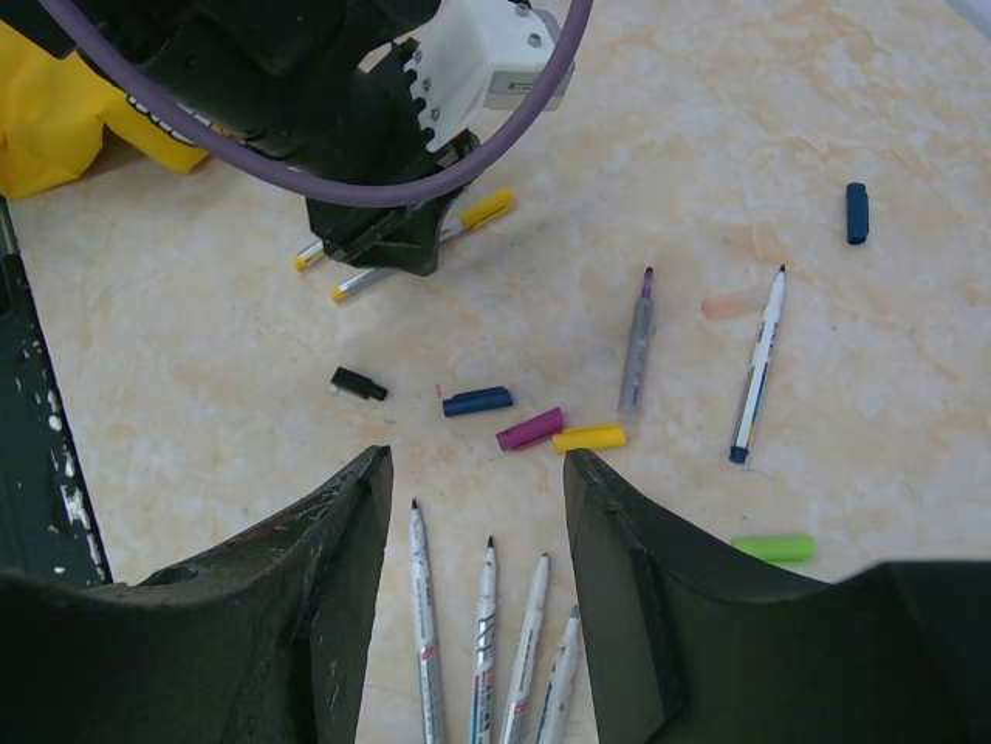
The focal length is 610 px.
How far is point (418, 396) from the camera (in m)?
0.380
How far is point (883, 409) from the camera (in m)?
0.355
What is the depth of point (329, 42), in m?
0.208
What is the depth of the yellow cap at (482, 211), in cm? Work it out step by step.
Physical span ≈ 4.0 cm
Edges: (462, 224), (513, 194)
Span in the image = √((513 − 462)² + (224 − 194)²) = 59 px
Distance = focal length × physical span / span in the image = 610 × 4.0 / 59 = 41.4 cm
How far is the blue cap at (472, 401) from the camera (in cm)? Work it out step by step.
Physical span ≈ 4.1 cm
Edges: (442, 407), (510, 395)
Span in the image = √((510 − 442)² + (407 − 395)²) = 69 px
Distance = focal length × physical span / span in the image = 610 × 4.1 / 69 = 36.2 cm
